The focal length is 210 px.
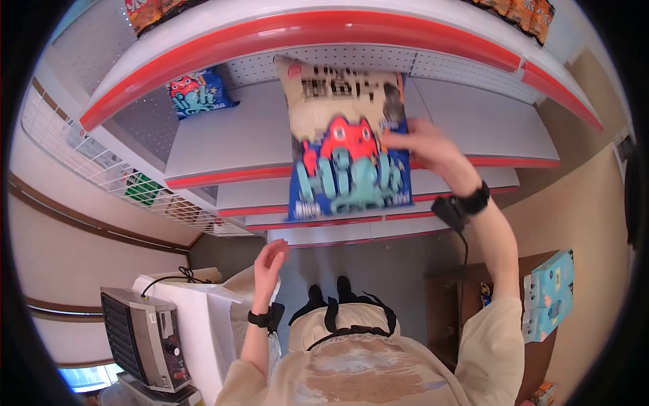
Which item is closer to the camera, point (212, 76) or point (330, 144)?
point (330, 144)

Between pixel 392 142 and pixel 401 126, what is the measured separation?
37 mm

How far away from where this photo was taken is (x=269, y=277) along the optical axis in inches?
16.25

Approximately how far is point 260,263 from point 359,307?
314mm

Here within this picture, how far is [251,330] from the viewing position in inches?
15.09

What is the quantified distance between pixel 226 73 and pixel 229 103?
0.119 m

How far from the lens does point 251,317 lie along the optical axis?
1.293 ft

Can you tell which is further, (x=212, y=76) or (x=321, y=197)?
(x=212, y=76)

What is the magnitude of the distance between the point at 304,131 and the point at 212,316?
64.4cm

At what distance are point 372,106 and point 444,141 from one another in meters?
0.112

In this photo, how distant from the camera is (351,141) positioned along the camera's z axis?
24.3 centimetres

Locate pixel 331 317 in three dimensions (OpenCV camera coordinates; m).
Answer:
(0.020, 0.308, 0.470)

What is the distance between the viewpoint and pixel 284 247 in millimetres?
481

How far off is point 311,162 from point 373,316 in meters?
0.462

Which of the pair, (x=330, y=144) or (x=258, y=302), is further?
(x=258, y=302)

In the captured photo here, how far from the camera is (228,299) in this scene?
0.588 m

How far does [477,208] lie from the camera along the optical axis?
0.832 feet

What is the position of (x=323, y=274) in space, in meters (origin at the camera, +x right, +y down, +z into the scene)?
(-0.002, 0.552, 1.414)

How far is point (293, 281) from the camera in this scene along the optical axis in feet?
4.528

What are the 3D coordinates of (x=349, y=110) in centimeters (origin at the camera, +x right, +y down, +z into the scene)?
(3.0, -10.4, 23.6)

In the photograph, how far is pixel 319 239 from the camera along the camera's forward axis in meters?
1.450
